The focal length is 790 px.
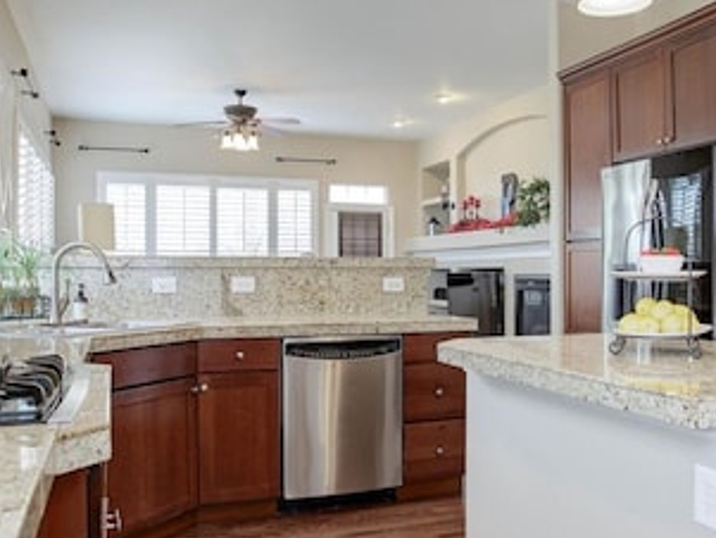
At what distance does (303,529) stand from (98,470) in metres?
2.00

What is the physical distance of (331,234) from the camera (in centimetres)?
961

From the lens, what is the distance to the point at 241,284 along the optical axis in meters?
4.23

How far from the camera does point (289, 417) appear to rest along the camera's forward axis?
12.0 ft

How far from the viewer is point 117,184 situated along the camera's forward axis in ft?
29.4

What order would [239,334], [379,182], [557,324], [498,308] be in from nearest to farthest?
[239,334] → [557,324] → [498,308] → [379,182]

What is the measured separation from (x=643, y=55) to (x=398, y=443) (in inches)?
95.9

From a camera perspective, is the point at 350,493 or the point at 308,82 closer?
the point at 350,493

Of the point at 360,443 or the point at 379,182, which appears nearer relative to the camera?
the point at 360,443

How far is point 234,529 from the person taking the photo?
11.5 feet

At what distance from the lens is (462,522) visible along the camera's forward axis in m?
3.49

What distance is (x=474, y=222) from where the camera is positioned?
756 centimetres

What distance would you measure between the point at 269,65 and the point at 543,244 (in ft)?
8.64

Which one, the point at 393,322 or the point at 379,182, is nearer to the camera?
the point at 393,322

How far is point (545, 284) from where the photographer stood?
5722mm

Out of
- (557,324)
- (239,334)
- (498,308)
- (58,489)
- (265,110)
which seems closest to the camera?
(58,489)

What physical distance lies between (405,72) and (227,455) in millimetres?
4029

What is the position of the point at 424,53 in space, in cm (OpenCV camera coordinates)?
(53, -166, 604)

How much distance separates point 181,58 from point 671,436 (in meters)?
5.49

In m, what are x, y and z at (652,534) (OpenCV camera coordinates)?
(0.67, 0.60, 1.73)

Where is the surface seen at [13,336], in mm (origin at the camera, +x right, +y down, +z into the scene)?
(-1206, 240, 2917)

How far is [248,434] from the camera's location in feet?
11.9

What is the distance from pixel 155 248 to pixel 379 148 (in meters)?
2.89
